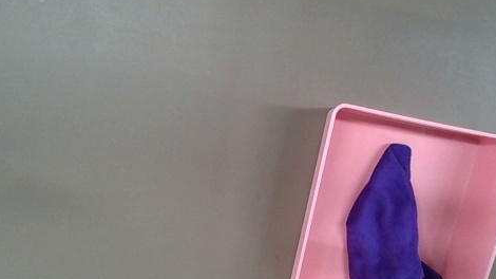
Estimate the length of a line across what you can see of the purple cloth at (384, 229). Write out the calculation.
Actual span ~ 9.9 cm
Edge pixels: (347, 239), (416, 222)
Span in the image = sqrt((416 - 347)**2 + (239 - 222)**2) = 71 px
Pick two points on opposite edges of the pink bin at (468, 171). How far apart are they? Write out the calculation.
Actual span ~ 24.7 cm
Edge pixels: (303, 220), (492, 262)
Span in the image = sqrt((492 - 303)**2 + (262 - 220)**2) = 194 px
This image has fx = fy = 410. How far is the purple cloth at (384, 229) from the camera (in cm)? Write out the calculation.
Distance = focal length * actual span / span in the image = 410 * 9.9 / 71 = 57.2 cm
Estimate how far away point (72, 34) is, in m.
0.547
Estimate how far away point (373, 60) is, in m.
0.554
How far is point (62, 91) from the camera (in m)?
0.563
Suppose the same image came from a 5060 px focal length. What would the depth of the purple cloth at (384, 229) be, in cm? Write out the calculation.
Distance = focal length * actual span / span in the image = 5060 * 9.9 / 71 = 705.5 cm
